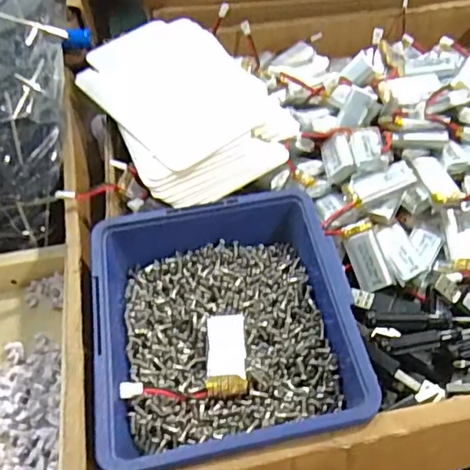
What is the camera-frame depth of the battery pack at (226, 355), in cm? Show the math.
Edge pixels: (222, 315), (226, 397)
Real span parallel to the image plane ≈ 4.1 cm
Span in pixels = √((226 - 222)² + (397 - 315)²) = 82 px
Focal length ≈ 540 px
Depth = focal length × real span / span in pixels = 540 × 4.1 / 82 = 27.0 cm
